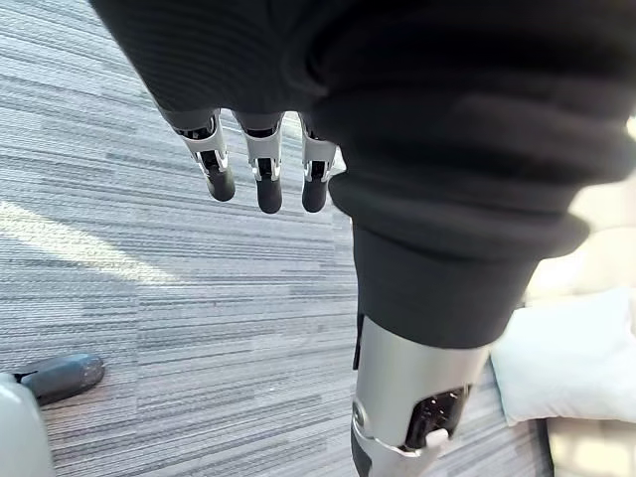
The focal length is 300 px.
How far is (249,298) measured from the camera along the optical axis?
640mm

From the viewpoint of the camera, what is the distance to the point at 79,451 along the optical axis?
18.18 inches

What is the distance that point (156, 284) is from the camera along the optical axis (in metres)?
0.56

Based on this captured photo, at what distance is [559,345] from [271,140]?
124.3 cm

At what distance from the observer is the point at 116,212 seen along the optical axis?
54.9 cm

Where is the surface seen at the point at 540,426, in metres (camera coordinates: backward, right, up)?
(-1.232, 0.883, -0.741)

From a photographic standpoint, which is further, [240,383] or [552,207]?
[240,383]

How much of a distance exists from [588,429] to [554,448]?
0.17 metres

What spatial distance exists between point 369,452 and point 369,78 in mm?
88

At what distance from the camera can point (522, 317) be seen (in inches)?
43.37

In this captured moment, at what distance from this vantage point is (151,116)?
0.61m

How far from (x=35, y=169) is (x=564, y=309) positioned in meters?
1.46

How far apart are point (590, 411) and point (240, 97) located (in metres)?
1.38

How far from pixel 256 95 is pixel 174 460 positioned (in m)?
0.66

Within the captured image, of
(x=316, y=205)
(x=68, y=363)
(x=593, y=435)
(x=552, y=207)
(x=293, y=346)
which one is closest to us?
(x=552, y=207)

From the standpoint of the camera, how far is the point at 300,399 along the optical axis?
65.9 centimetres

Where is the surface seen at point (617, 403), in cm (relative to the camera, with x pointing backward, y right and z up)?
(-91.1, 90.0, -48.4)

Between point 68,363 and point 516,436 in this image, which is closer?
point 68,363

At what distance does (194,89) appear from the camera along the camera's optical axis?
0.07m

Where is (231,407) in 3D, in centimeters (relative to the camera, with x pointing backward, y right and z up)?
(-58.5, -18.5, -31.3)

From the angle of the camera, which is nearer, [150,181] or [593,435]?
[150,181]

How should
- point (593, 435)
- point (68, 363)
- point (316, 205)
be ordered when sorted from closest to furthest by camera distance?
point (316, 205)
point (68, 363)
point (593, 435)

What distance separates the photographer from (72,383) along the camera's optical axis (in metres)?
0.47
